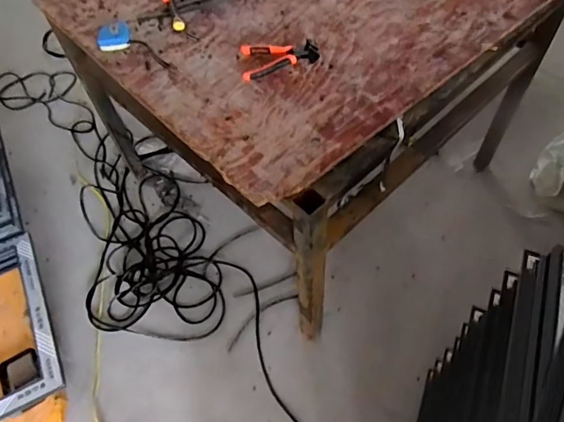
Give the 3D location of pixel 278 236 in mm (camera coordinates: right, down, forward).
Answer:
(-7, 56, 972)

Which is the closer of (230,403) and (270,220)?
(270,220)

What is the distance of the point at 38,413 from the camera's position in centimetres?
124.1

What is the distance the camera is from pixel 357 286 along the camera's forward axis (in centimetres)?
145.5

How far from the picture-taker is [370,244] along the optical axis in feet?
4.91

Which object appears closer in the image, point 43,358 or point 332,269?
point 43,358

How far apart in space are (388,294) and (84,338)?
979 millimetres

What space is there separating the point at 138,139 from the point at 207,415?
113.7 centimetres

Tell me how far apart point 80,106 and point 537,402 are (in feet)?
6.52

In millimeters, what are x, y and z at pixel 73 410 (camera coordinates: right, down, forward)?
(-594, 569, 1297)

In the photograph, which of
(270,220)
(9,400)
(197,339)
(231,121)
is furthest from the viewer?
(197,339)

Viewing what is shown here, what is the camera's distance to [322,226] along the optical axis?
0.86 meters

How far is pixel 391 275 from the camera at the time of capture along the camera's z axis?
4.797 feet

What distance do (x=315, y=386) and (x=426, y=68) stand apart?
0.94 metres

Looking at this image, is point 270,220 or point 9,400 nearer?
point 270,220

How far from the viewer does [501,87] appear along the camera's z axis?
1.14 m

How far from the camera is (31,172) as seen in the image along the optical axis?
1819 millimetres

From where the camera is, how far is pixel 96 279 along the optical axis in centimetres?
154.4

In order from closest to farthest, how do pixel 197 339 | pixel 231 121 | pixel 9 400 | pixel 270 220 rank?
pixel 231 121, pixel 270 220, pixel 9 400, pixel 197 339

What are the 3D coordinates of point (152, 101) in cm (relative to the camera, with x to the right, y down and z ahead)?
(-26.2, -22.2, 92.3)

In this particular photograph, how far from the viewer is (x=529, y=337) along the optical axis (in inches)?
24.78

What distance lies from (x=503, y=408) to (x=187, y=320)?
3.463 feet

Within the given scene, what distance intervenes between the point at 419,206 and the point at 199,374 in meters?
0.97
